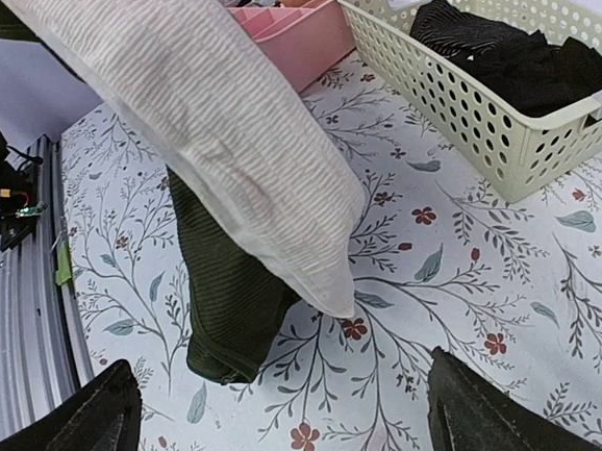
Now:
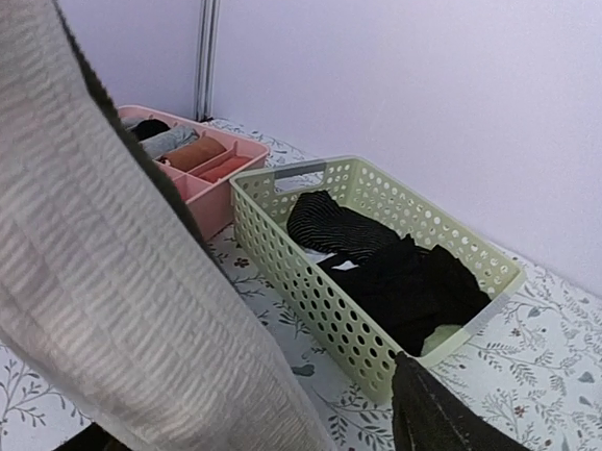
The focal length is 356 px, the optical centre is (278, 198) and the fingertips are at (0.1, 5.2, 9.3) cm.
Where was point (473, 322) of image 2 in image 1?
out of view
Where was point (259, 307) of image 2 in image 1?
[385, 112]
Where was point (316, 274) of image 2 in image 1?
[435, 62]
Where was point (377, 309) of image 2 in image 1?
[499, 90]
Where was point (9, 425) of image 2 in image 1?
[143, 251]
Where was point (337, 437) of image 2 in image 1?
[461, 236]
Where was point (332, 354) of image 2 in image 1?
[461, 149]
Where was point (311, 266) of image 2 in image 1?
[430, 55]
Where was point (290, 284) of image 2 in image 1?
[417, 88]
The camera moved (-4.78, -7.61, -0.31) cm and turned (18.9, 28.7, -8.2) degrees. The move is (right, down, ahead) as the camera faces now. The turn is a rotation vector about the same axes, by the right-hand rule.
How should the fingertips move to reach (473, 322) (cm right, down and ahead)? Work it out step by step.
Match in image 1: out of view, so can't triangulate
Depth by eye ≈ 24.4 cm
Right of the camera ≈ 15.6 cm
Down from the camera ≈ 9.9 cm
From the fingertips = (right, down, depth) - fingertips = (15.6, 9.9, 24.4) - (0.1, 5.2, 9.3) = (15.5, 4.7, 15.1) cm
Would the fingertips close on that exact spot? no
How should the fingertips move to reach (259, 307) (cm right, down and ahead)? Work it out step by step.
Match in image 1: (385, 112)
Lens distortion: too large to triangulate
Depth by eye ≈ 34.8 cm
Right of the camera ≈ -1.9 cm
Down from the camera ≈ 11.0 cm
From the fingertips = (right, down, depth) - fingertips = (-1.9, 11.0, 34.8) - (0.1, 5.2, 9.3) = (-2.0, 5.8, 25.5) cm
Would the fingertips close on that exact spot? no
